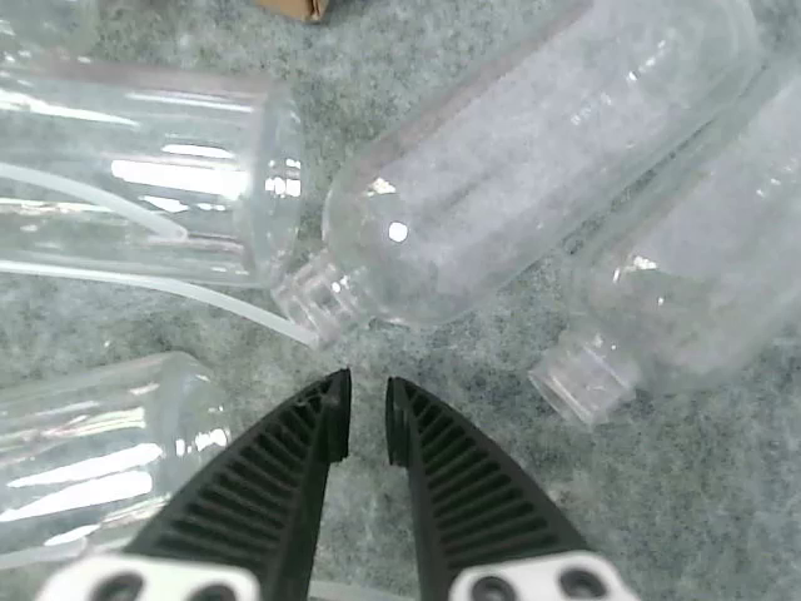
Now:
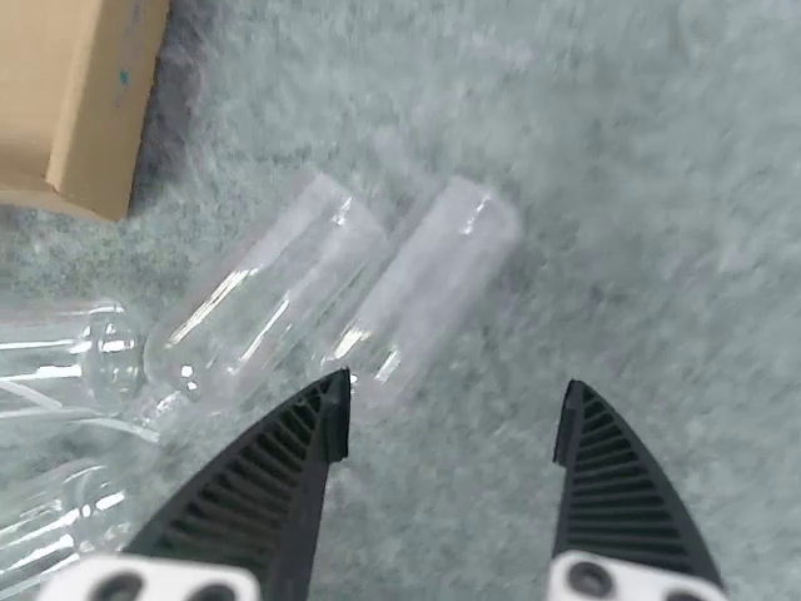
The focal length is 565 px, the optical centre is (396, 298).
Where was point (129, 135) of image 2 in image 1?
out of view
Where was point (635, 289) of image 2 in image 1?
out of view
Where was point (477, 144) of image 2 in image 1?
out of view
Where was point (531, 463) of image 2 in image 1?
out of view
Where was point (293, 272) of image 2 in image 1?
[546, 150]
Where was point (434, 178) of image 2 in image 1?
[778, 55]
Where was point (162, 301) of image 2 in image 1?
[344, 154]
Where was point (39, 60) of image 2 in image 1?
out of view
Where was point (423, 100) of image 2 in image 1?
out of view
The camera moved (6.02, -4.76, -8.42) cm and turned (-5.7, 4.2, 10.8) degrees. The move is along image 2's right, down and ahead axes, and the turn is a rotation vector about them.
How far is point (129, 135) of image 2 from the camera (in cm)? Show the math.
Same point in image 1: out of view, so can't triangulate
Estimated depth ≈ 20.9 cm
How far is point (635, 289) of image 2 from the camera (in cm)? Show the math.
Same point in image 1: out of view, so can't triangulate
Estimated depth ≈ 24.1 cm
